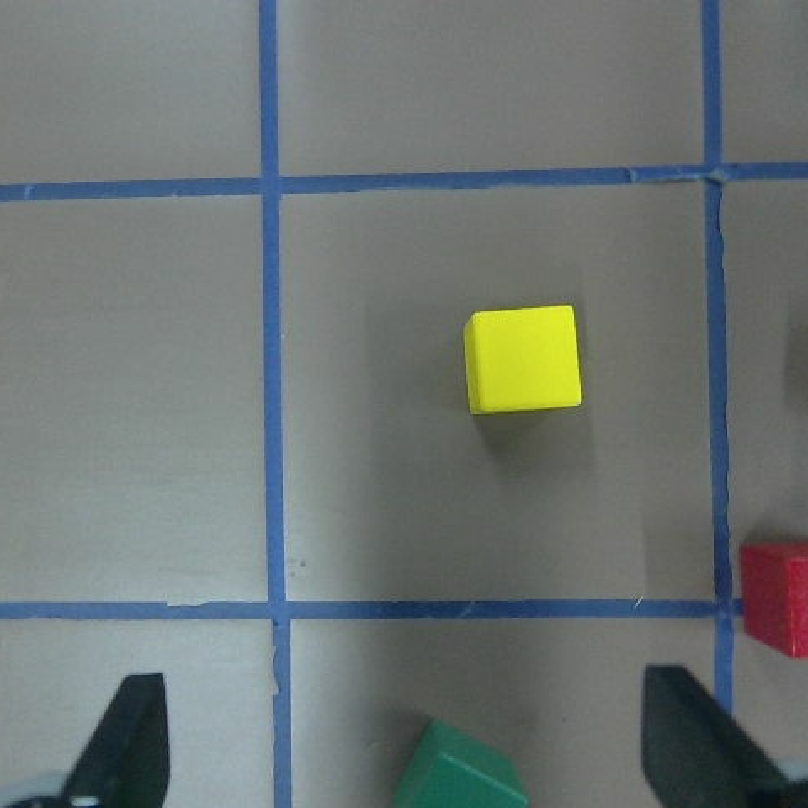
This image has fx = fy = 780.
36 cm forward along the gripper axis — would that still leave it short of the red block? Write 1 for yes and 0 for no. 0
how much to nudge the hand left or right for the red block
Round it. 21 cm right.
